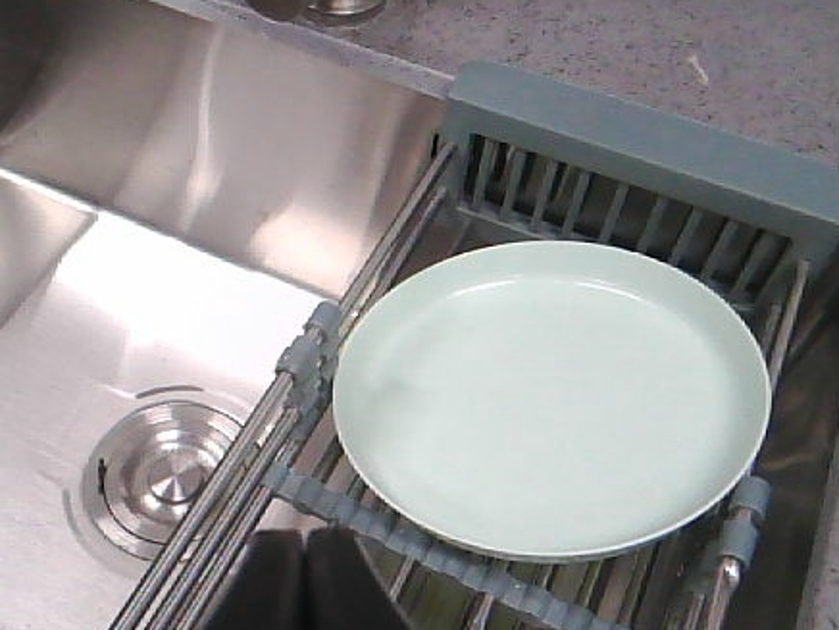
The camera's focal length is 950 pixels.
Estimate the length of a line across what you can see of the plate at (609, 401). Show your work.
Real span: about 17.8 cm
Endpoints: (333, 401), (768, 401)
Apparent span = 768 - 333 = 435 px
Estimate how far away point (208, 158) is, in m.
0.609
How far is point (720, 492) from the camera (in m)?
0.360
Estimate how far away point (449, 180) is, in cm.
50.6
